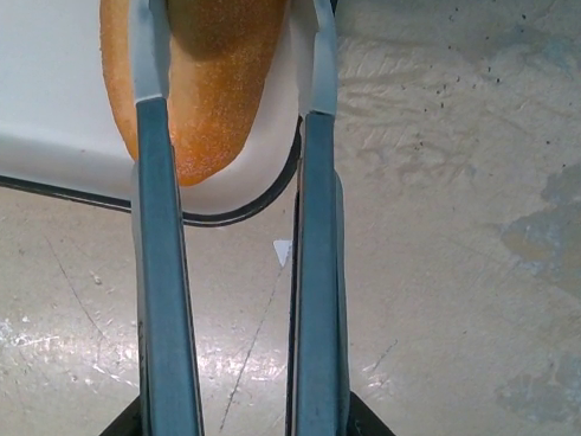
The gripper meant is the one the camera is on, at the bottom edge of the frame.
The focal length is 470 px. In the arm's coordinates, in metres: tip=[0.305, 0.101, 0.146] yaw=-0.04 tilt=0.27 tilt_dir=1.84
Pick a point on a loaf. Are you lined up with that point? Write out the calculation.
Loaf: at (217, 93)
Spot straight below the gripper: (247, 414)
Gap right in the image ~ -0.016 m
Gap up in the image ~ 0.072 m
Image right, in the arm's axes = (cos(yaw), sin(yaw)) = (cos(-0.04), sin(-0.04)) = (0.999, -0.040)
Image up, in the arm's axes = (-sin(yaw), cos(yaw)) = (0.040, 0.999)
Move = gap right * image right + gap up * image up = -0.016 * (0.999, -0.040) + 0.072 * (0.040, 0.999) = (-0.013, 0.073) m
New position = tip + move = (0.305, 0.101) + (-0.013, 0.073) = (0.292, 0.174) m
Length of the move = sqrt((-0.013)**2 + 0.073**2) = 0.074 m
Lined up (within 0.02 m)? 0.074 >= 0.02, so no
